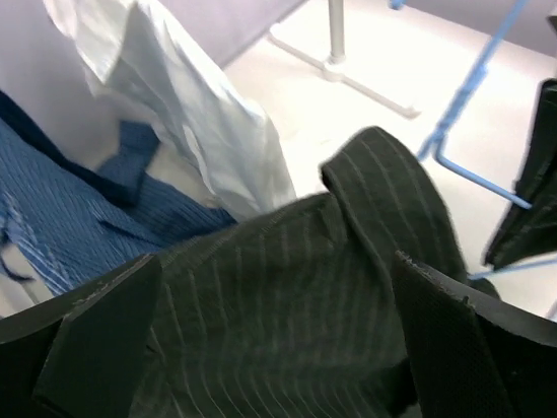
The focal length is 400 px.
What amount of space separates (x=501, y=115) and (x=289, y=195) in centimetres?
44.1

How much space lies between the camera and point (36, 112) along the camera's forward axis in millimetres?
618

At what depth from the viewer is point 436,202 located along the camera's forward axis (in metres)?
0.198

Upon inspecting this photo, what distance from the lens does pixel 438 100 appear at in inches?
27.20

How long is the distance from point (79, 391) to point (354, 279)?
162 mm

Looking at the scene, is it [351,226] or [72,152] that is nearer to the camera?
[351,226]

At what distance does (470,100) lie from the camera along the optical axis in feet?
2.228

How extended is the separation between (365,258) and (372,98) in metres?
0.562

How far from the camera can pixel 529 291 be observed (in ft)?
1.686

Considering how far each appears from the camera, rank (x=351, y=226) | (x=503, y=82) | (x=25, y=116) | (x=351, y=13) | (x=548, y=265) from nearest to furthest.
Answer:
(x=351, y=226) → (x=25, y=116) → (x=548, y=265) → (x=503, y=82) → (x=351, y=13)

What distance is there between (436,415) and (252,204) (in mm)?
301

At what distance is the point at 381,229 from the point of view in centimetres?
20.2

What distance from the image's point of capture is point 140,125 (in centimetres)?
73.3

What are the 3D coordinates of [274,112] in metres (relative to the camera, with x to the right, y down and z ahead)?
(-0.008, -0.181, 0.742)

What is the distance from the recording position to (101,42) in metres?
0.315

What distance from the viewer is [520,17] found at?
2.375 ft

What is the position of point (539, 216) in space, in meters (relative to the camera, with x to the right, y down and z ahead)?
(0.165, 0.005, 0.253)

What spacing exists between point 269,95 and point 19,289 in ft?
1.819

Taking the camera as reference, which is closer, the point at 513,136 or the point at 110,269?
the point at 110,269

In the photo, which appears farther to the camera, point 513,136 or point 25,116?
point 513,136

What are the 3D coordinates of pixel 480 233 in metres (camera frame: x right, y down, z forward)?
(0.285, 0.035, 0.563)

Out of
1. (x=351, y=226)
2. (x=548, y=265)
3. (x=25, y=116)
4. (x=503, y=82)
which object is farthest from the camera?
(x=503, y=82)

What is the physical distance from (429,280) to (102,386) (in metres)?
0.093
